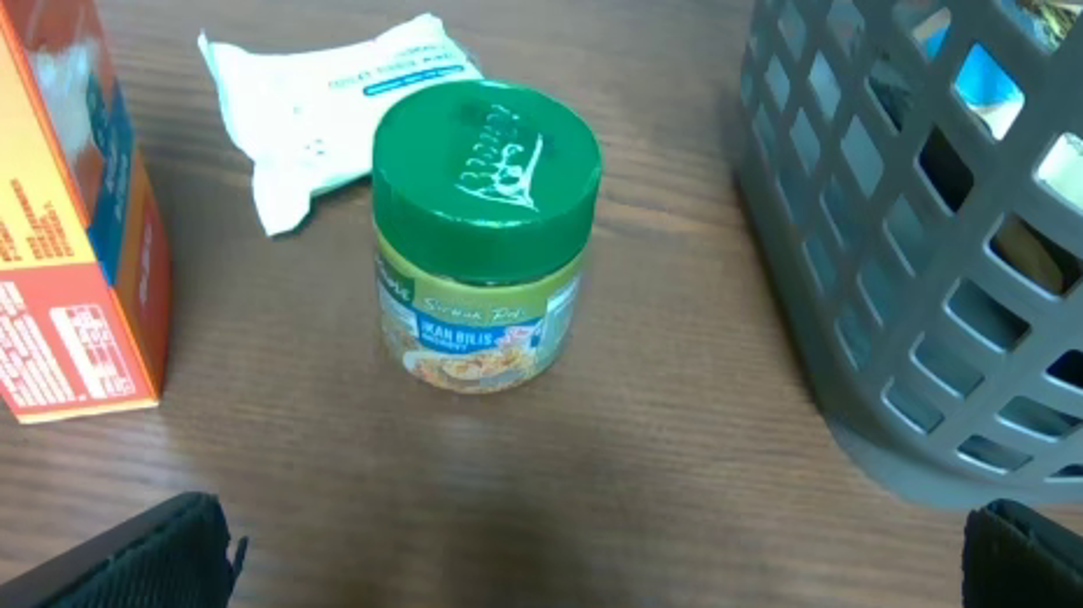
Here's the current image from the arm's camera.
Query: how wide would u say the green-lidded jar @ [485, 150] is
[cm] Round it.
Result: 6
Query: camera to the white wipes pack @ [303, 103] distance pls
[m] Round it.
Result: 0.29
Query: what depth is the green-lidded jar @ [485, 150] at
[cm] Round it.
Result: 21
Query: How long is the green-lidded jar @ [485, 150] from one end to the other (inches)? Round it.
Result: 4
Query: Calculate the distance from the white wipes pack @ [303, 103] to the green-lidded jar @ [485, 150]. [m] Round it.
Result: 0.11
